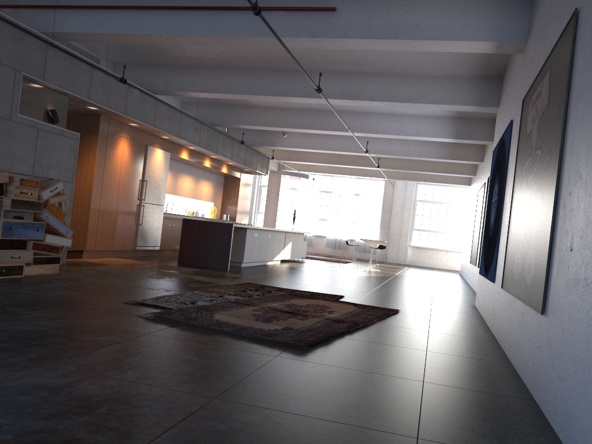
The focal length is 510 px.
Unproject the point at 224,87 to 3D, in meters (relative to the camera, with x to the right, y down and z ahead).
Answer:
(-1.82, -2.84, 10.00)

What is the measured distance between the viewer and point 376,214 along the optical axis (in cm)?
2354

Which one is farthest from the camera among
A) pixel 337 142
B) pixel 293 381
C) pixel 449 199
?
pixel 449 199

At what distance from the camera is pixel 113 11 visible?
24.0 ft

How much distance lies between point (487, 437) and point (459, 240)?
21.0 m

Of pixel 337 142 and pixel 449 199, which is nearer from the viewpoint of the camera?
pixel 337 142

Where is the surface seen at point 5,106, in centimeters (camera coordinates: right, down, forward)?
(-421, -171, 690)

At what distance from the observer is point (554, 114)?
12.8 feet

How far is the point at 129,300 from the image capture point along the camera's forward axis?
563cm

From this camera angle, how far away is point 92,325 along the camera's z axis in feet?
13.9

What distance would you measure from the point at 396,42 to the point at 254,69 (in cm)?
412

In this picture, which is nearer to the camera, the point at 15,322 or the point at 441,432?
the point at 441,432

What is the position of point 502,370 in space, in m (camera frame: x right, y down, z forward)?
(1.53, 1.14, 4.25)

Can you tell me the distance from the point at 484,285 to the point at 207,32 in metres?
5.47

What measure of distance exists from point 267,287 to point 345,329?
10.6 feet

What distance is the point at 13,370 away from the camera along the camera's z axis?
289 centimetres

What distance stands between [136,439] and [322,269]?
11668 mm

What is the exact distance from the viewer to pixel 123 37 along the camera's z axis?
24.3 ft

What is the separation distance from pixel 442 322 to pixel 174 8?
18.1ft

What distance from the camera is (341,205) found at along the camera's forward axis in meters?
24.0

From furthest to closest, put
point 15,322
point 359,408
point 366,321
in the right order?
1. point 366,321
2. point 15,322
3. point 359,408

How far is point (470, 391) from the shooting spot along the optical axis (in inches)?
139

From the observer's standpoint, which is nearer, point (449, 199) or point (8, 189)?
point (8, 189)
